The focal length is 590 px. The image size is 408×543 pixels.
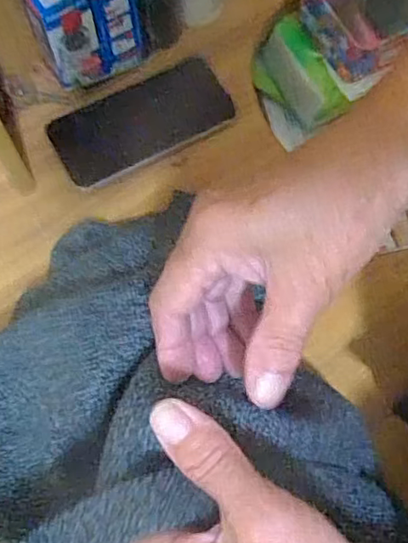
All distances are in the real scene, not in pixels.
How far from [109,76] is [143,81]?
32mm

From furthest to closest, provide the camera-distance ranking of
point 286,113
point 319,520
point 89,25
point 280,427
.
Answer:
point 286,113, point 89,25, point 280,427, point 319,520

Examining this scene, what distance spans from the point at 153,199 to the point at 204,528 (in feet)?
1.107

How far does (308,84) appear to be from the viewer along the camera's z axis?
23.41 inches

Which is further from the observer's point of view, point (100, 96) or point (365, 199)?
point (100, 96)

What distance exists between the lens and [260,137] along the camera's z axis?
536 mm

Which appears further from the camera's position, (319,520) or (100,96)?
(100,96)

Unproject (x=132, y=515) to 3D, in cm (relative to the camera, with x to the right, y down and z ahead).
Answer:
(-2.8, 9.7, 22.8)

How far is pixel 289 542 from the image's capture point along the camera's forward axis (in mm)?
201

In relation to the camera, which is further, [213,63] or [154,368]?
[213,63]

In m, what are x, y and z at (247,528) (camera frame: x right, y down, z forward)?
(0.016, 0.091, 0.205)

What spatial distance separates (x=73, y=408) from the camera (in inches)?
11.96

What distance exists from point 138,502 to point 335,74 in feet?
1.618

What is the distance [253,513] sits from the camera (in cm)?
20.5

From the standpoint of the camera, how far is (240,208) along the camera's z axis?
0.799 ft

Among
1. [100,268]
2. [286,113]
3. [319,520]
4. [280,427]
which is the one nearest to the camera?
[319,520]

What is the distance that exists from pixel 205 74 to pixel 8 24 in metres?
0.173

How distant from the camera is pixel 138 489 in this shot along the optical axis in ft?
0.768

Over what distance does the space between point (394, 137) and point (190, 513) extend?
171mm

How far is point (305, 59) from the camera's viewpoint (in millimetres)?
590

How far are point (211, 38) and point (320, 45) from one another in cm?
11.2

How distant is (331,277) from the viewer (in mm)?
245

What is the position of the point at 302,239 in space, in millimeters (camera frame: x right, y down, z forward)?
(39, -13, 240)
